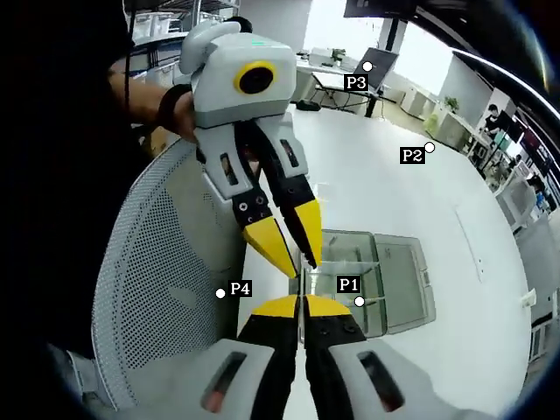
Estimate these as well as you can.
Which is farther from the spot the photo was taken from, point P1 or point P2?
Between point P1 and point P2, the more distant from the lens is point P2.
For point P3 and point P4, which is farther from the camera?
Between point P3 and point P4, the object deeper in the scene is point P3.
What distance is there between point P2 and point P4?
In the real scene, point P2 and point P4 are separated by 97.8 centimeters, point to point.
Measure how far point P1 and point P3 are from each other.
In the real scene, point P1 and point P3 are separated by 105.0 centimeters, point to point.
